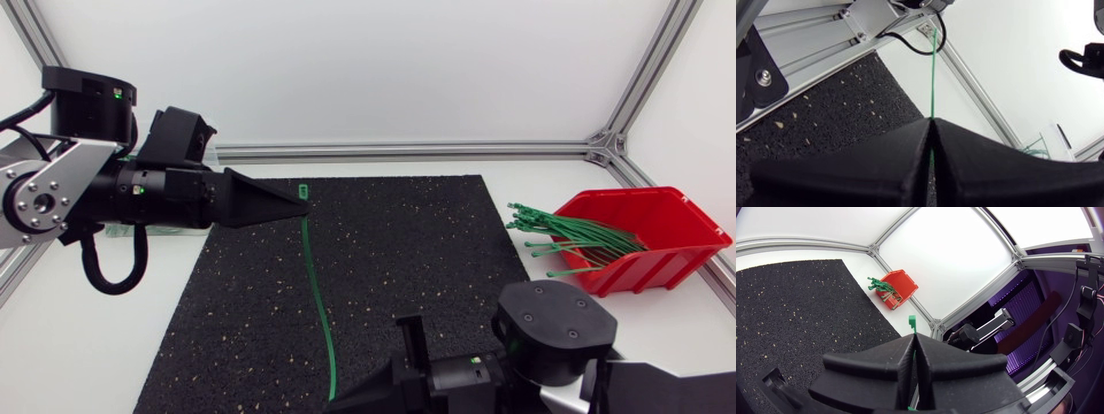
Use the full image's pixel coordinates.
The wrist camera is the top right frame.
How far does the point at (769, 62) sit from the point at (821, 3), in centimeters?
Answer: About 21.8 centimeters
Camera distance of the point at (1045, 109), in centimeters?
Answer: About 77.7 centimeters
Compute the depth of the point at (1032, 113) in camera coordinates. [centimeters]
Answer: About 79.2 centimeters
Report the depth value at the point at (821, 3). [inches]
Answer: About 14.1 inches
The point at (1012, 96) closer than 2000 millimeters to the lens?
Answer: Yes
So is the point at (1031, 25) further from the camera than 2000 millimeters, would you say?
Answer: No
